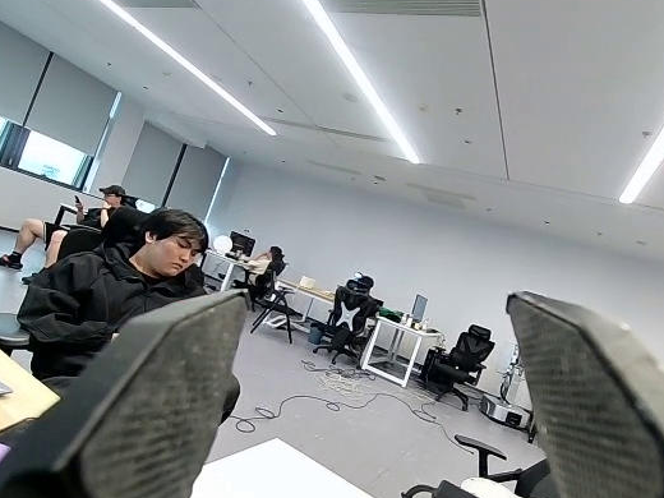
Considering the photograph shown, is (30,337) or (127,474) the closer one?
(127,474)

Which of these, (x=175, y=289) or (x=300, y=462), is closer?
(x=300, y=462)

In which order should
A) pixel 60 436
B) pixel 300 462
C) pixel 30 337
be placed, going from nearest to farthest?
pixel 60 436
pixel 300 462
pixel 30 337

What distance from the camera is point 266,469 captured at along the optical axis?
68.0 centimetres

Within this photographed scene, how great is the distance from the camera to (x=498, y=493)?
0.373m

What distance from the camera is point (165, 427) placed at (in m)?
0.066

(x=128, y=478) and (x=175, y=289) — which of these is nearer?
(x=128, y=478)

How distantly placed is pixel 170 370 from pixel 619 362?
0.238 feet

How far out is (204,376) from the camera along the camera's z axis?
0.078 metres

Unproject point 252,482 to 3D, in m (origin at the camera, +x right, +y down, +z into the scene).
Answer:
(-0.129, 0.381, 0.632)

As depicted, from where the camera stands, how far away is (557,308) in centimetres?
7.3

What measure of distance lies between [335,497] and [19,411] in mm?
530

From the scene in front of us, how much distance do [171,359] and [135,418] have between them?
1.1 centimetres

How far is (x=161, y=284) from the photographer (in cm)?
135.3

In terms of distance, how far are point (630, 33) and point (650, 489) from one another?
251.9 centimetres

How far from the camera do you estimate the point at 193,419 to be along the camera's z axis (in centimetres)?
7.4

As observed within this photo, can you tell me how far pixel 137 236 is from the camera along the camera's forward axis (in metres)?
1.407

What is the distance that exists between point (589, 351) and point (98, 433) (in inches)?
2.87

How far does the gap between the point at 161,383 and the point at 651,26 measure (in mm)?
2509

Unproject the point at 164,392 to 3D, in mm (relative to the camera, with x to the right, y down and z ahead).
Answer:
(-27, 24, 65)

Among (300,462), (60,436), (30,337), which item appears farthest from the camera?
(30,337)

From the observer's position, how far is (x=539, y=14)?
6.338 feet

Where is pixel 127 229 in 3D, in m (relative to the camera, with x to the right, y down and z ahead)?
(-0.703, -0.066, 1.417)
